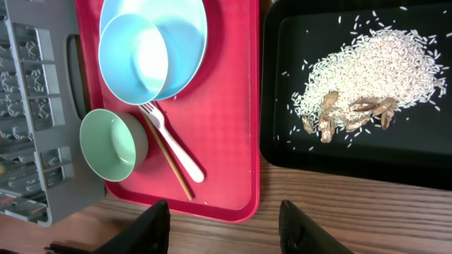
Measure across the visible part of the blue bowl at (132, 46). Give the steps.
Actual size ≈ 12.0 cm
Edge pixels: (133, 14), (133, 104)
Size in pixels = 104 − 14 = 90 px
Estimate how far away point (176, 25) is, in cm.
32.2
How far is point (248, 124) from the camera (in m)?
0.318
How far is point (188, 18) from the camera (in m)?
0.311
